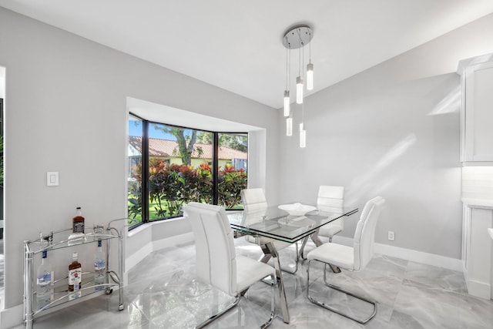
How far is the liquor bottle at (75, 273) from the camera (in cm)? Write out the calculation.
Edges: (75, 252), (74, 298)
Real span ≈ 39.7 cm
Apparent span = √((75 − 74)² + (298 − 252)²) = 46 px
Focal length ≈ 220 px
Depth = focal length × real span ÷ apparent span = 220 × 39.7 ÷ 46 = 189.9 cm
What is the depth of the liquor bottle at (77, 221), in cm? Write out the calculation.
Edges: (78, 206), (78, 233)
Real span ≈ 24.3 cm
Apparent span = 233 − 206 = 27 px
Depth = focal length × real span ÷ apparent span = 220 × 24.3 ÷ 27 = 198.0 cm
